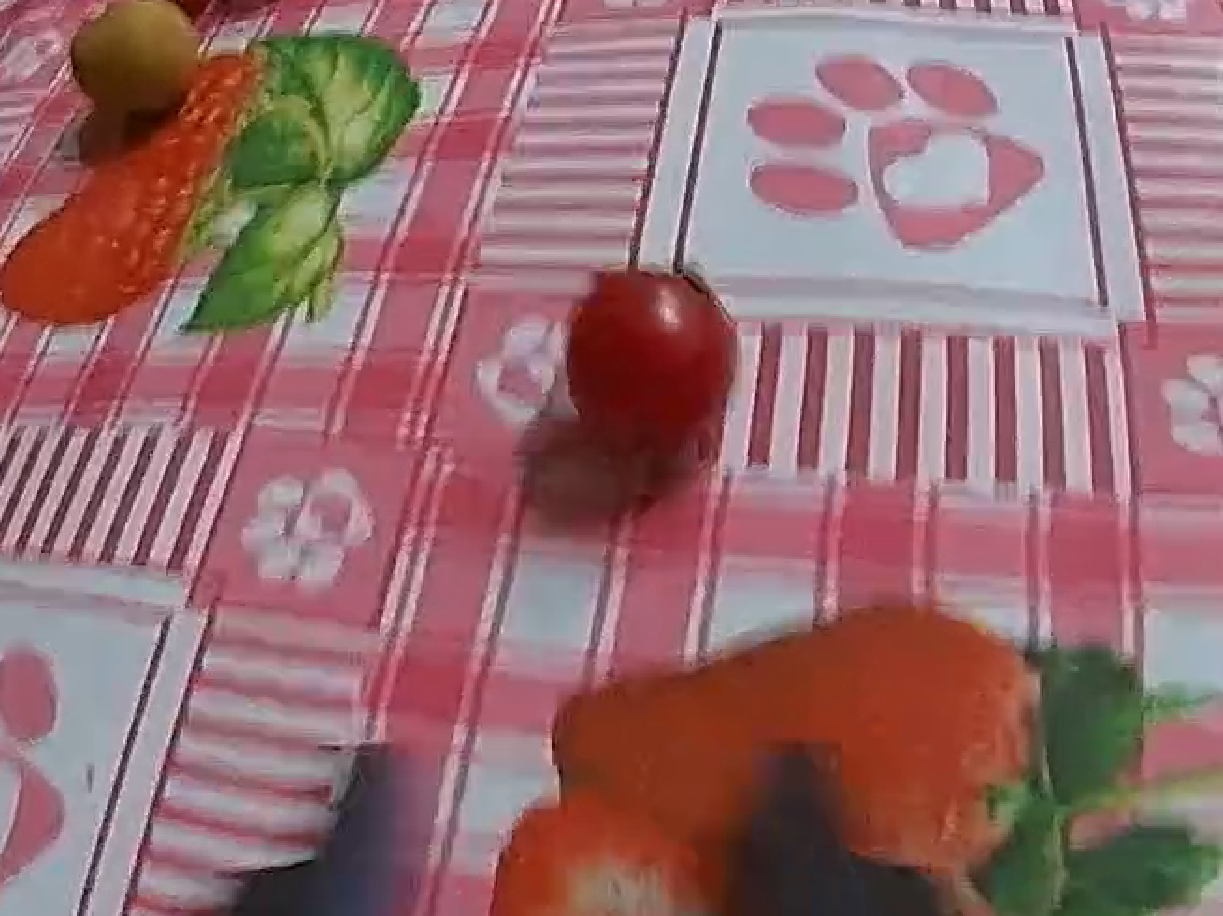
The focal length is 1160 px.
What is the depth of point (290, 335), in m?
0.179
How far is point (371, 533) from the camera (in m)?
0.157
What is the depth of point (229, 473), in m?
0.167
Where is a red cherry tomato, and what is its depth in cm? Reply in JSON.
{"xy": [649, 352], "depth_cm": 13.9}
